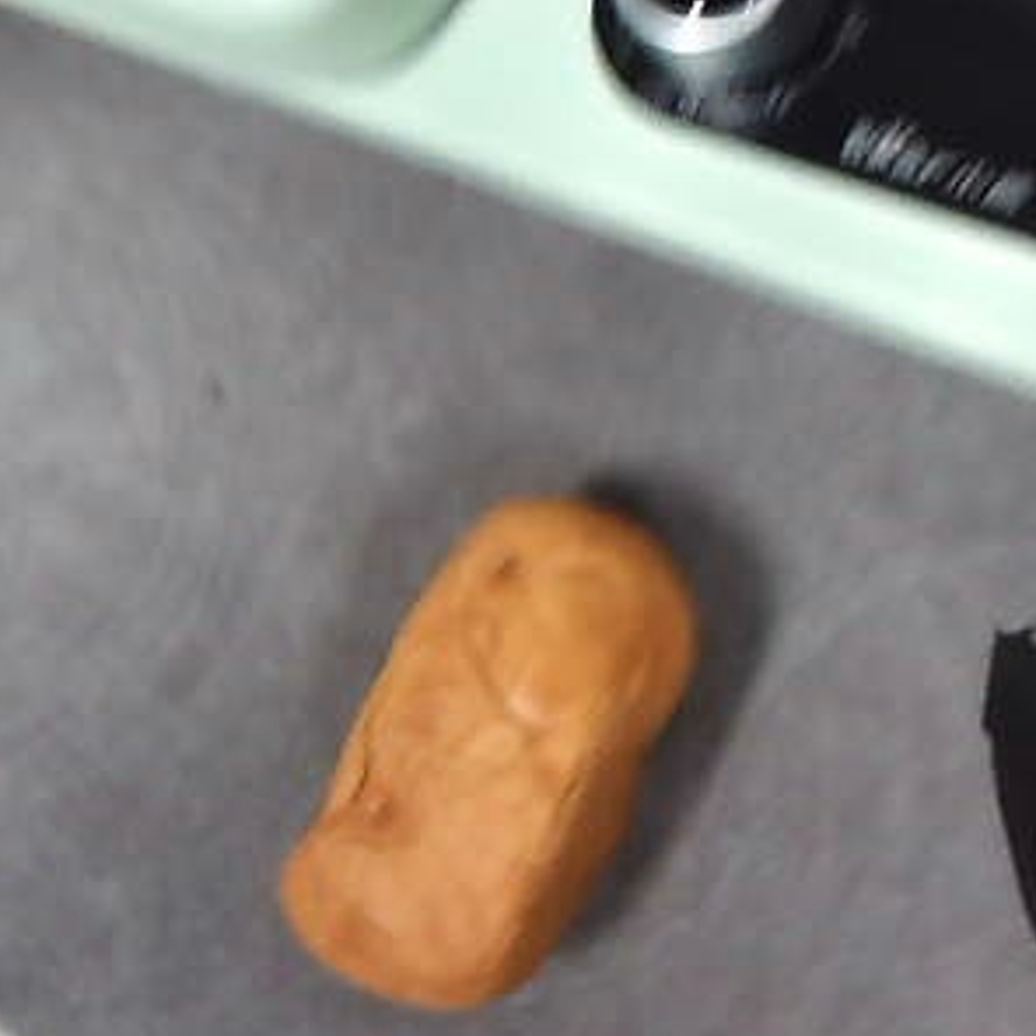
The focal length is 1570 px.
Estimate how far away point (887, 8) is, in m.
0.26
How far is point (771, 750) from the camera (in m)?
0.29
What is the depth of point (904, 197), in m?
0.25
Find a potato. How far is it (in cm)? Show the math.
Pixel: (498, 747)
Endpoints: (381, 994), (622, 512)
Size in pixels = √((622 − 381)² + (994 − 512)²) = 539 px
Real size ≈ 9.1 cm
Distance from the camera = focal length × real size / size in pixels = 1570 × 9.1 / 539 = 26.5 cm
